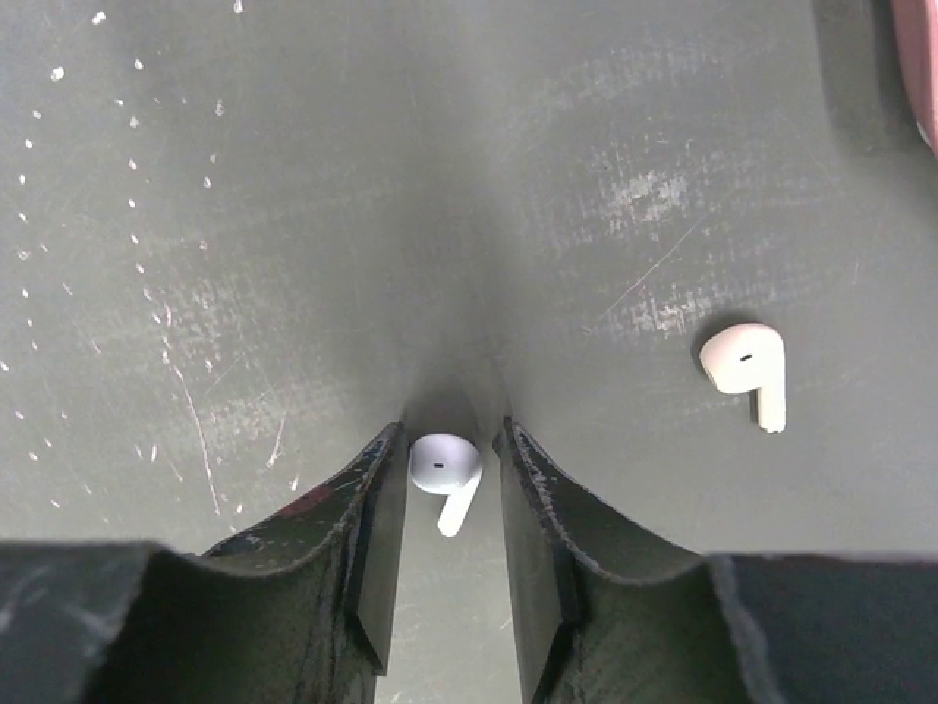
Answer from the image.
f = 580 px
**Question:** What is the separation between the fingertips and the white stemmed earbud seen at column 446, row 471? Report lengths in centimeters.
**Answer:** That's about 1.0 cm.

